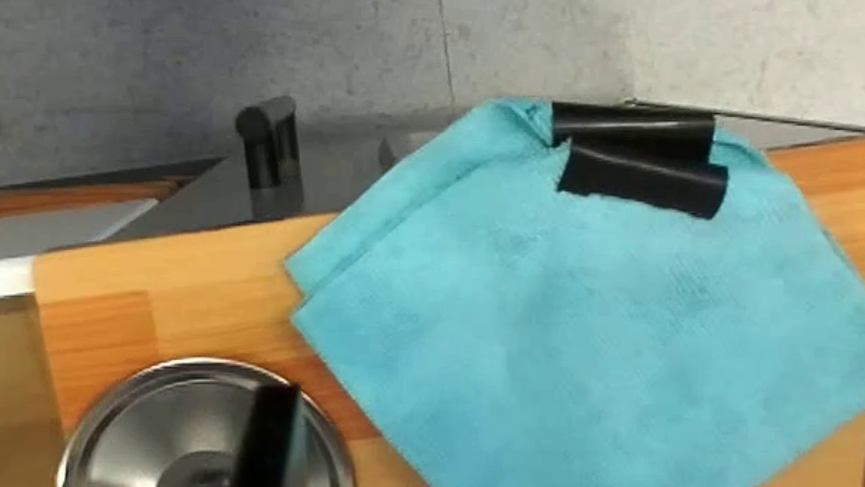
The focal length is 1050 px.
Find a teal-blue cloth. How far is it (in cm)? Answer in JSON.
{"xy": [603, 353], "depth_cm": 35.1}
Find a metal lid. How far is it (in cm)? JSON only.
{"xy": [152, 449], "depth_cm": 35.3}
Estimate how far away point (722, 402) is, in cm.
35.2
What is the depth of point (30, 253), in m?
0.376
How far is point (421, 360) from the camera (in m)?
0.350
